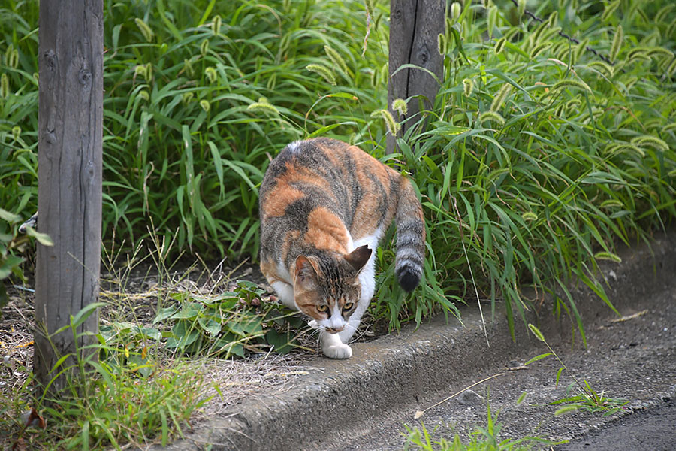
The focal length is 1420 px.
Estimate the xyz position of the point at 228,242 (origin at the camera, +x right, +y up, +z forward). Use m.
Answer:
(-0.77, -0.12, 10.02)

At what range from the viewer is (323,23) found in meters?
11.5

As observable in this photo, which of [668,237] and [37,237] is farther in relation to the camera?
[668,237]

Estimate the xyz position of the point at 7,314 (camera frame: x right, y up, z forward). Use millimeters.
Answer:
(-1794, -483, 7719)

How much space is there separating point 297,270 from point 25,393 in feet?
5.00

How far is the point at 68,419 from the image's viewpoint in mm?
5348

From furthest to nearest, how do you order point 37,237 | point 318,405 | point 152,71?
point 152,71
point 318,405
point 37,237

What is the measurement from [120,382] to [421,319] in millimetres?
2709

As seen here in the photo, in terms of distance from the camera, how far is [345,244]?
7191 mm

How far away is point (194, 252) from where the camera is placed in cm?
955

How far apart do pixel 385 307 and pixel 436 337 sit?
1.34 ft

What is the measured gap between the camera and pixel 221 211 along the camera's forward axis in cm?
999

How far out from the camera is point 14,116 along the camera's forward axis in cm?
908

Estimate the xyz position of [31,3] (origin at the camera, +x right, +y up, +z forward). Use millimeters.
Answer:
(-2154, 1558, 9992)

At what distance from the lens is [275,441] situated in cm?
582

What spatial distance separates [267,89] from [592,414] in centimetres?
399

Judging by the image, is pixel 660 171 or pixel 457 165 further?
pixel 660 171

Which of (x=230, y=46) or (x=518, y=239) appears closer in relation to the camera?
(x=518, y=239)

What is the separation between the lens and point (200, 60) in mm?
10047

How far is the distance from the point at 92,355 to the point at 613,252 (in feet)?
16.7

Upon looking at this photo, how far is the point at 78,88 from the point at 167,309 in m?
1.86

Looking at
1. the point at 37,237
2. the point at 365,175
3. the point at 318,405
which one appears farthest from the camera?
the point at 365,175

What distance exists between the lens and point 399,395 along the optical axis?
704cm
